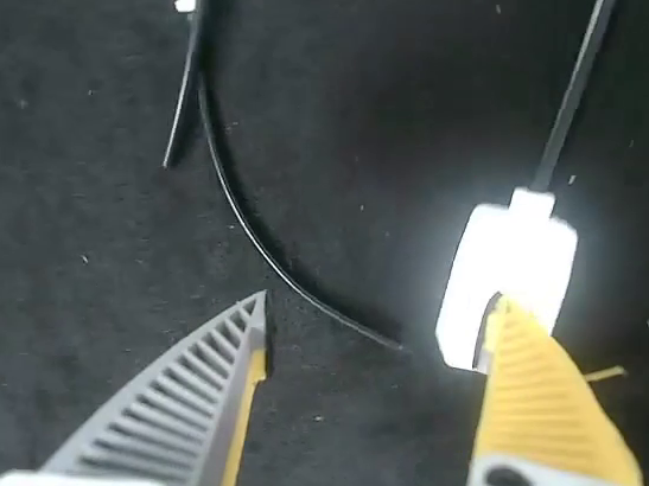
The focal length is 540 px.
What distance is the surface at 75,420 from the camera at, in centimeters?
20.0 centimeters
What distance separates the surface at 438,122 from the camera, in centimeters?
16.2 centimeters
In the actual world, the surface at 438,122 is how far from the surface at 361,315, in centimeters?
6.8 centimeters
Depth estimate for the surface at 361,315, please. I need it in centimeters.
18.3 centimeters
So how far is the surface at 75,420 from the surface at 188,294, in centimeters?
6.8 centimeters
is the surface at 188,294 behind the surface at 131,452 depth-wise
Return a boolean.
true
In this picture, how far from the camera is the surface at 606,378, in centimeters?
18.7 centimeters
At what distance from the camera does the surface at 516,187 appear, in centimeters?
16.8 centimeters
